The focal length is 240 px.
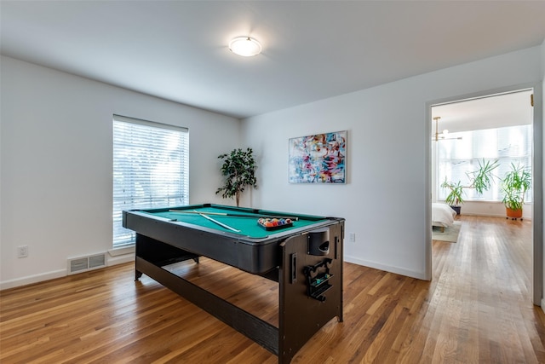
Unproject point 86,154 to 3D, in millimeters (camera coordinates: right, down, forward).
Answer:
(-2364, -346, 3021)

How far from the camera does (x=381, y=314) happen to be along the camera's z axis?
6.72 ft

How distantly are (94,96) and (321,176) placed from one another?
328 centimetres

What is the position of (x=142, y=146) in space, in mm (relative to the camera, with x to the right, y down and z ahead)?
(-1939, -534, 3551)

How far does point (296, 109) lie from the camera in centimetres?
406

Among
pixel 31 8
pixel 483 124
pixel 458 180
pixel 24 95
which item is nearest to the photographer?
pixel 31 8

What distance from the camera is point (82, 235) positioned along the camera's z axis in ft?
9.84

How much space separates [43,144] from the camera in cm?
272

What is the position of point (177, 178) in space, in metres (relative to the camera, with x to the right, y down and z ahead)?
(-1.59, -0.06, 3.99)

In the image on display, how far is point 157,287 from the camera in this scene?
2568mm

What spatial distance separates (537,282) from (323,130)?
283cm

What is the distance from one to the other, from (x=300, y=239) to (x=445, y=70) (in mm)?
2644

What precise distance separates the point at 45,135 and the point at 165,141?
141 centimetres

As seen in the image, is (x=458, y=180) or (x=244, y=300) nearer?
(x=244, y=300)

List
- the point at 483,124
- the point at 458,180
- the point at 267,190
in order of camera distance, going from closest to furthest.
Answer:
1. the point at 267,190
2. the point at 483,124
3. the point at 458,180

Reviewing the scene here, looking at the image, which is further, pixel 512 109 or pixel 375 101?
pixel 512 109

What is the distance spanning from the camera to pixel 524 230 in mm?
5211

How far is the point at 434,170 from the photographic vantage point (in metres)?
7.86

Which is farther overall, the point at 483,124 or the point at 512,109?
the point at 483,124

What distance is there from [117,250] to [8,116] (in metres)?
1.92

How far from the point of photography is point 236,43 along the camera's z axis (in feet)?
6.98

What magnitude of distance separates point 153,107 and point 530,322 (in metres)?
4.84

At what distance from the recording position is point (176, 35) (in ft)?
6.81
